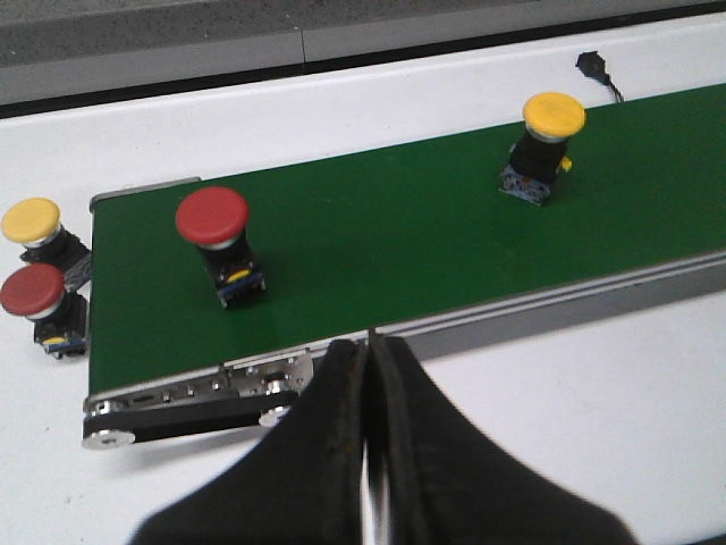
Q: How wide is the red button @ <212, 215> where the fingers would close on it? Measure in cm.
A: approximately 3.7 cm
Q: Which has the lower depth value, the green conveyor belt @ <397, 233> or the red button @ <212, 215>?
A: the red button
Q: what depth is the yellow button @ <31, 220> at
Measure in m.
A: approximately 0.382 m
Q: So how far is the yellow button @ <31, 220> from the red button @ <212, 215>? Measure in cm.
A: approximately 17.2 cm
